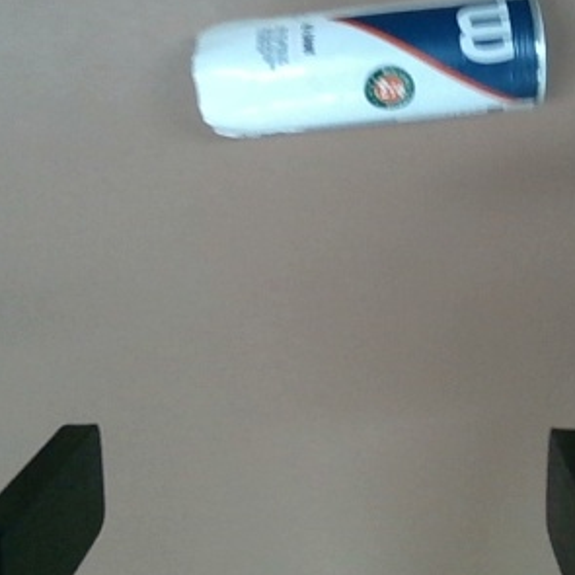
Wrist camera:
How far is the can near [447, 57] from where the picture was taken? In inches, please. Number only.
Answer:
17.3
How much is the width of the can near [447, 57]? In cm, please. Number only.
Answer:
6.9
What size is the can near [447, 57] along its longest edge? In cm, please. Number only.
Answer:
20.7
